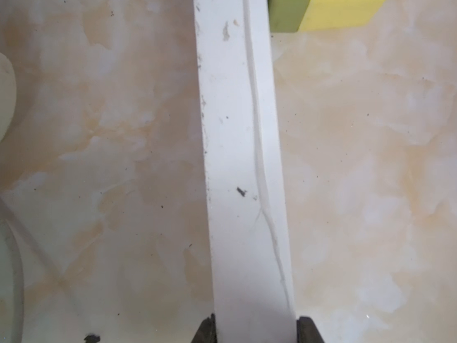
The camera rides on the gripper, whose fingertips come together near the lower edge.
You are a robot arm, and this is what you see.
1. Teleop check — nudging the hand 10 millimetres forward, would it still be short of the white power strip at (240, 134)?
Yes.
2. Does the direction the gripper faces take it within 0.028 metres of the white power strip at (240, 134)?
No.
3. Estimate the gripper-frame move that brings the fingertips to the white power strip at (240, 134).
Left 4 millimetres; up 61 millimetres; forward 20 millimetres.
